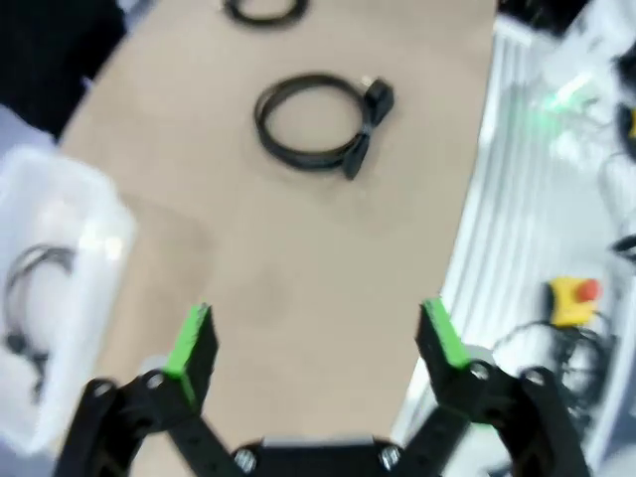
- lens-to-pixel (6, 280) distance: 0.378 metres
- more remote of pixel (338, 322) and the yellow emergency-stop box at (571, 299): The yellow emergency-stop box at (571, 299)
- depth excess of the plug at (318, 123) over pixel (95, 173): 0.136 metres
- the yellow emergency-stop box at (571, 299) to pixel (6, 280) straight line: 0.871 metres
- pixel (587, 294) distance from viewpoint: 0.447 metres
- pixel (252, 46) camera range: 0.487 metres
